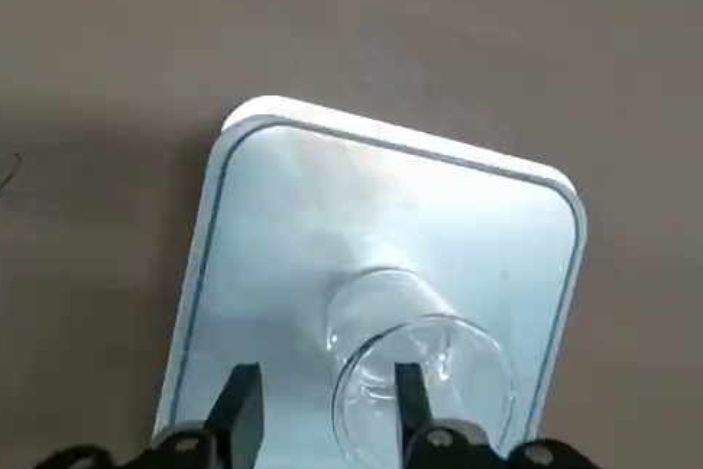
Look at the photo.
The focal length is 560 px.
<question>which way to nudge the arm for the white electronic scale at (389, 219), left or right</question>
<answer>right</answer>
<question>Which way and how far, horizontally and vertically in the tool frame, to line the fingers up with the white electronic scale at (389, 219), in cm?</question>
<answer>1.8 right, then 3.9 up</answer>
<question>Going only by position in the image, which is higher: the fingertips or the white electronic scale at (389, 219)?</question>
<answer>the white electronic scale at (389, 219)</answer>
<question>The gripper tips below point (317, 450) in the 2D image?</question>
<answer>no</answer>
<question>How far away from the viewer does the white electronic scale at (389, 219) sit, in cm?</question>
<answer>19.9</answer>
